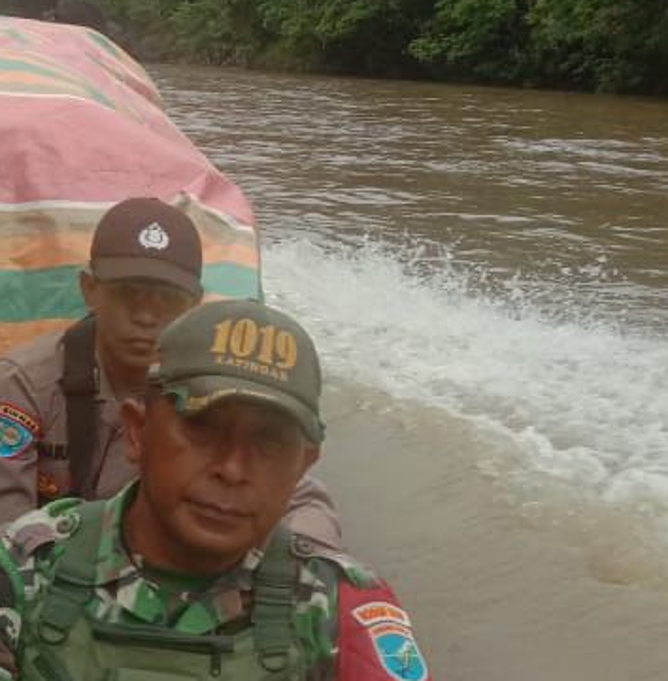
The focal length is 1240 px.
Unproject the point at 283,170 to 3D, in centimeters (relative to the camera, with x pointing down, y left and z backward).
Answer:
(-164, 48, -1185)

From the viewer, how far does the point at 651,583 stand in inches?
140

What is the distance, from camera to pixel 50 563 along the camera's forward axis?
147 cm

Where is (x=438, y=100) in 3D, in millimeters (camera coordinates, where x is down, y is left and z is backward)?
(-4488, -1952, -23163)

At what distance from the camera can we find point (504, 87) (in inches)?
1106

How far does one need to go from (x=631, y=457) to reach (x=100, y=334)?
250 cm

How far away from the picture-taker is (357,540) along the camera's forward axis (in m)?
3.82

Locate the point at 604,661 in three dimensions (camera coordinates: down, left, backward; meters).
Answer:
(0.75, -0.63, -3.12)

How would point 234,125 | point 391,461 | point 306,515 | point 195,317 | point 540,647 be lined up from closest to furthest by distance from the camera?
point 195,317, point 306,515, point 540,647, point 391,461, point 234,125

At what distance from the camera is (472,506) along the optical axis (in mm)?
4088

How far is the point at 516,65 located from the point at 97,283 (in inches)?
1065

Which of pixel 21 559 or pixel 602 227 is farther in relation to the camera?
pixel 602 227

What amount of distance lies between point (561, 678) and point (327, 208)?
6.80 meters

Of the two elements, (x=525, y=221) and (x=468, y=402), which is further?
(x=525, y=221)

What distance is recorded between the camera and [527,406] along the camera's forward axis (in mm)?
5065

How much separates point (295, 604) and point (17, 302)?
6.69 feet

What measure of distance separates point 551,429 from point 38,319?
221 cm

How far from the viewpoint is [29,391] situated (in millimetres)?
2536

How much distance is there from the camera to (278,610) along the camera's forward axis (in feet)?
4.81

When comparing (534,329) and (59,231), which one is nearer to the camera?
(59,231)

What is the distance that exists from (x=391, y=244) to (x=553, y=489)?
4.20 metres

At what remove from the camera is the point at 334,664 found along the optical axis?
150 cm

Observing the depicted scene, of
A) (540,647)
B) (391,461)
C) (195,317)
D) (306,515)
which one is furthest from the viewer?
(391,461)
